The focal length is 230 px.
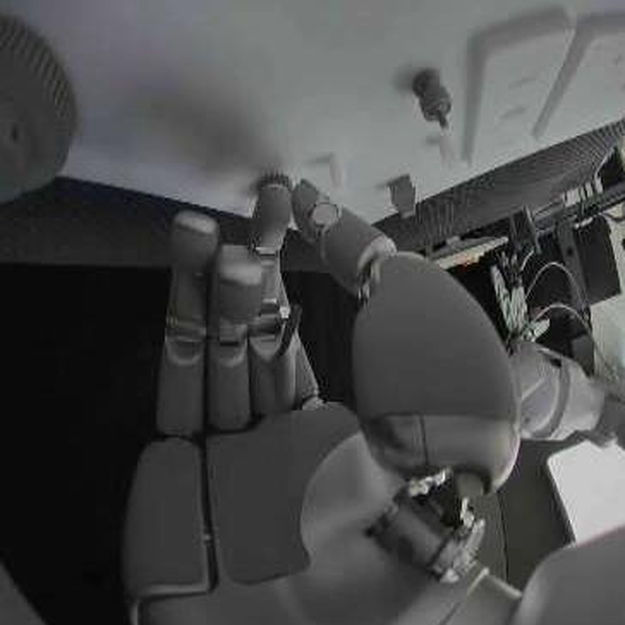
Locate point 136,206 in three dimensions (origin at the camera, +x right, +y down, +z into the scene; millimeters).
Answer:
(-107, -47, 109)

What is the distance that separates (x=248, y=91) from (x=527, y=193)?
47.2 centimetres

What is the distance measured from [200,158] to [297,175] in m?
0.06

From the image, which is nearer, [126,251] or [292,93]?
[292,93]

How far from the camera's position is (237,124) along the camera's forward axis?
0.262 ft

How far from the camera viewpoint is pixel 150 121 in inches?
2.43

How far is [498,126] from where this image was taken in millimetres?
94

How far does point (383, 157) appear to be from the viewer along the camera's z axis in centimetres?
12.8

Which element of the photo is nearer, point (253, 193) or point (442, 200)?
point (253, 193)

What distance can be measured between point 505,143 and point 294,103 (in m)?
0.16

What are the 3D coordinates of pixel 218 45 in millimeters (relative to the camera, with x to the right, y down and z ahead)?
(-30, -63, 46)

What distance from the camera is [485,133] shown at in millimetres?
101

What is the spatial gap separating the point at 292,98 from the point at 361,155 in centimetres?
6.2

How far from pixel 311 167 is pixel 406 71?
69mm

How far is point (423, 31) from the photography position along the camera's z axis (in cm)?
5.0

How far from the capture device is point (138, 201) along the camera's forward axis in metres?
0.10

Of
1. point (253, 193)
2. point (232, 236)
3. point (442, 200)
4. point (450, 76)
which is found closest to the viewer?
point (450, 76)

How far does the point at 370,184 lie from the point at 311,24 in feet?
0.40

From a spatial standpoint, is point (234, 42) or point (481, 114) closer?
point (234, 42)

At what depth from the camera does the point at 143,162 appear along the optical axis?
0.258 feet

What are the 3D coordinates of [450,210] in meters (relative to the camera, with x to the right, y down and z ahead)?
(0.208, -0.118, 0.292)

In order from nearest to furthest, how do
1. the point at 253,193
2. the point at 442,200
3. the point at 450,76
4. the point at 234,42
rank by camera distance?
the point at 234,42 → the point at 450,76 → the point at 253,193 → the point at 442,200

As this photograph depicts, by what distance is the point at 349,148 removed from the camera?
11.4 centimetres
